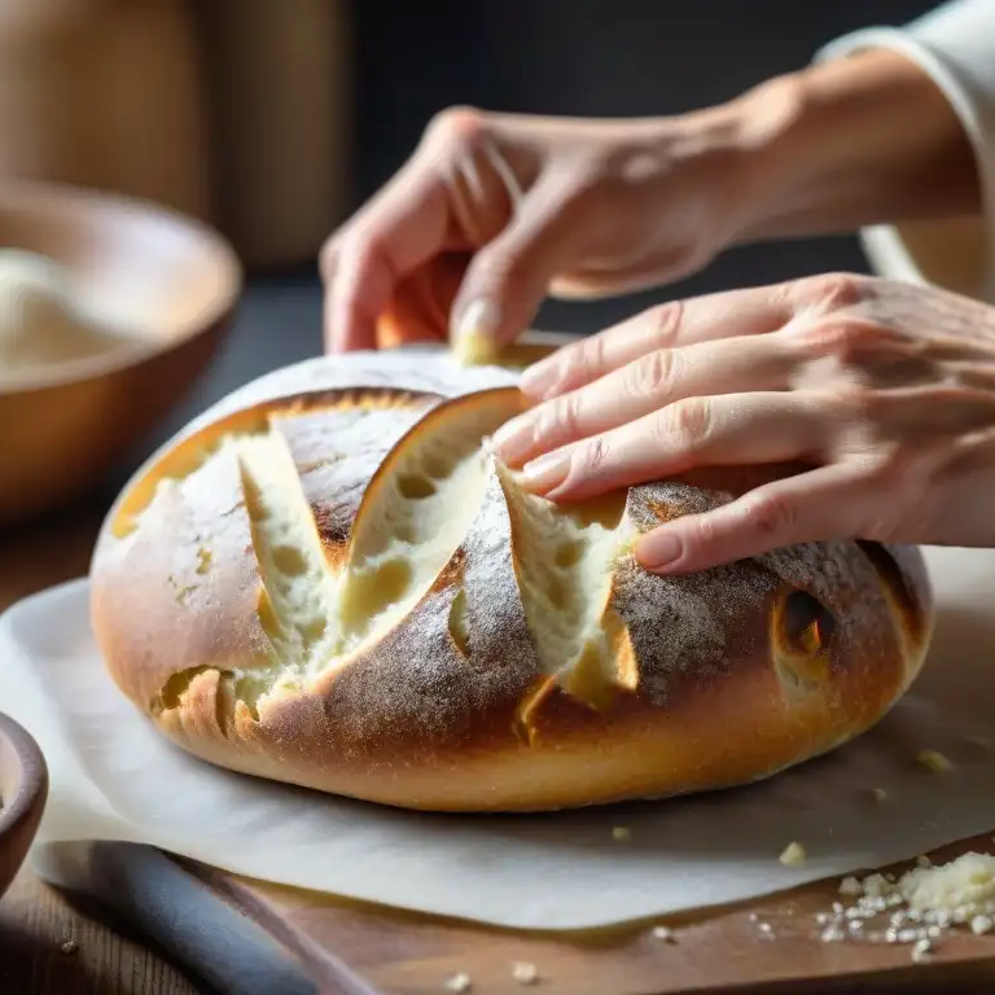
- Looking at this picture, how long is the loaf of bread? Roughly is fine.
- 22 centimeters.
